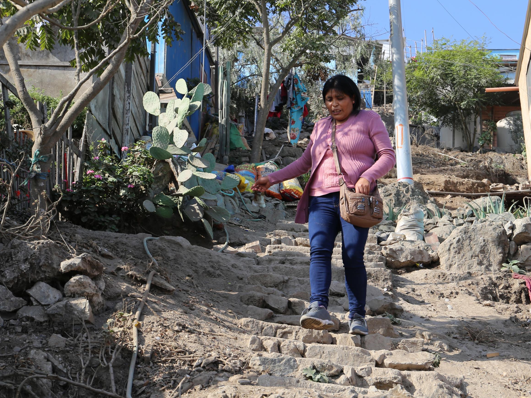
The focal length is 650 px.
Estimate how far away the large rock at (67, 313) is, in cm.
351.4
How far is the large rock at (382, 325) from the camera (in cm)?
430.9
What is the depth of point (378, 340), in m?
4.06
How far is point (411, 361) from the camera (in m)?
3.70
